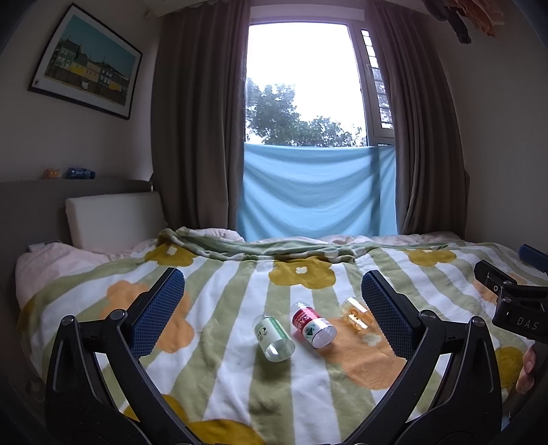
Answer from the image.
**Need the camera-distance difference: the white pillow at (113, 219) minus point (146, 272). Answer in centimetres. Leave out the unit.**
16.2

**Need the camera-distance difference: point (187, 181) minus the striped blanket at (240, 274). Answer in centimetres. Leave out the unit.**
44.1

**Need the camera-distance difference: point (241, 42) minus point (380, 348). Answer in centimetres. Leave out the unit.**
73.2

**Tell me the distance from the camera to point (326, 136). Answer in centimetres. Leave out the unit.**
134.1

